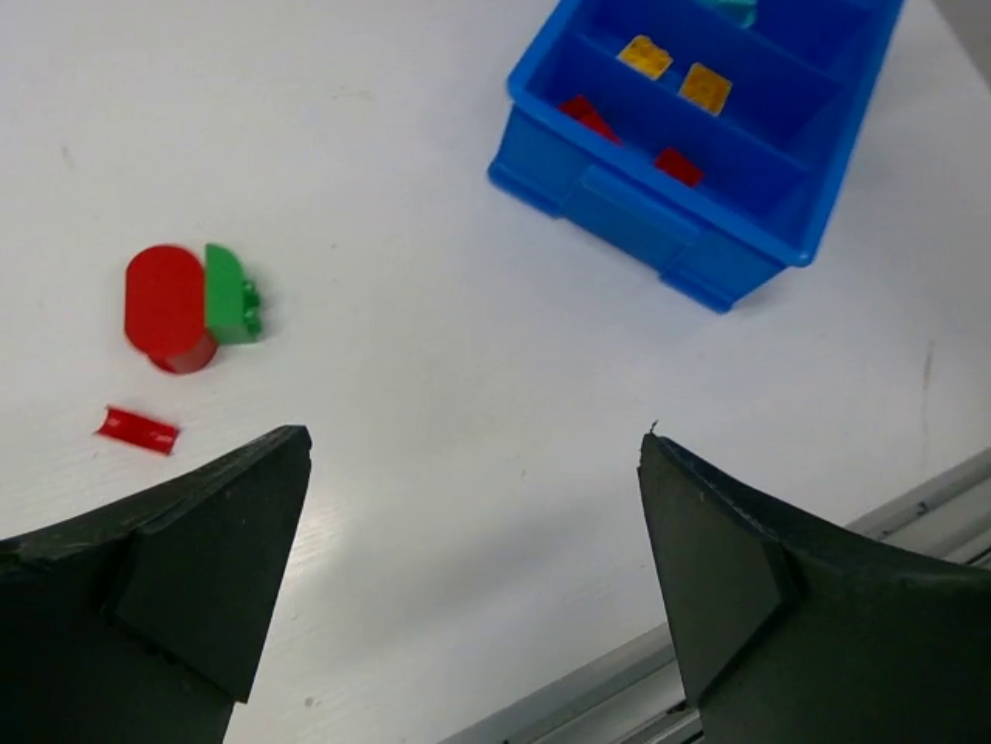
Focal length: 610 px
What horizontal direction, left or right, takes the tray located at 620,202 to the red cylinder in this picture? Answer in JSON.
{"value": "left"}
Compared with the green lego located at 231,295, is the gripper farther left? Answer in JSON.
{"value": false}
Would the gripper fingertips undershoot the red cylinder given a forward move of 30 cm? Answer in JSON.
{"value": false}
